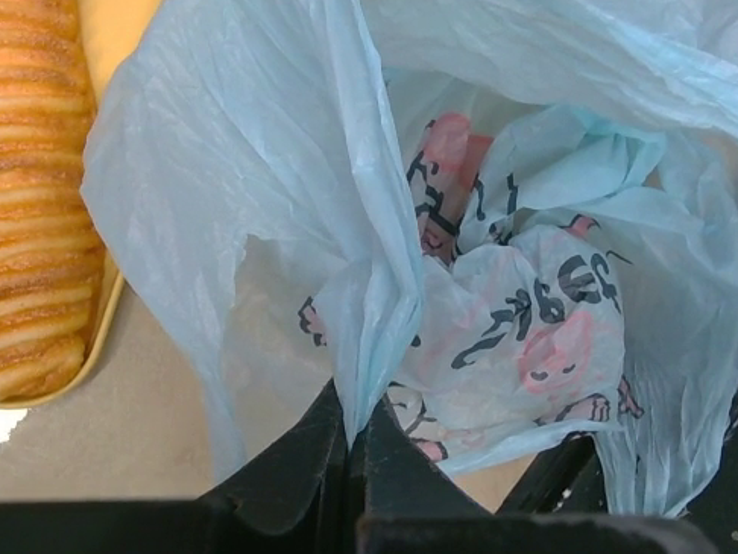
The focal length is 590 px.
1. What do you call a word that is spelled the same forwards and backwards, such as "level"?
Such a word is called a palindrome.
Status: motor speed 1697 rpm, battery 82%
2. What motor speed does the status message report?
The reported motor speed is 1697 rpm.
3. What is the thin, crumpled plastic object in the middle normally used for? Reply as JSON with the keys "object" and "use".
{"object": "plastic bag", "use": "carrying or holding items"}
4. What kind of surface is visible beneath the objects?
A plain beige surface
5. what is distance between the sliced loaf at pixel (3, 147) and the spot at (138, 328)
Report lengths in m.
0.090
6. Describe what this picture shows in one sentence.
A dark gripper is at a crumpled pale blue plastic bag with black and pink printing, next to a ridged golden-brown loaf on a yellow tray.
